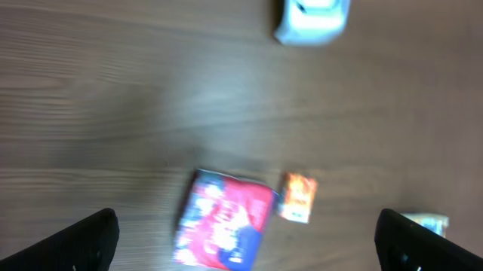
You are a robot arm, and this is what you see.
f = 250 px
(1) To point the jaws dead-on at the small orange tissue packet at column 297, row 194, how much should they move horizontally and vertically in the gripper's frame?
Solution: In gripper coordinates, pointing the fingers straight at the small orange tissue packet at column 297, row 194 calls for a shift of 0.091 m right and 0.192 m down.
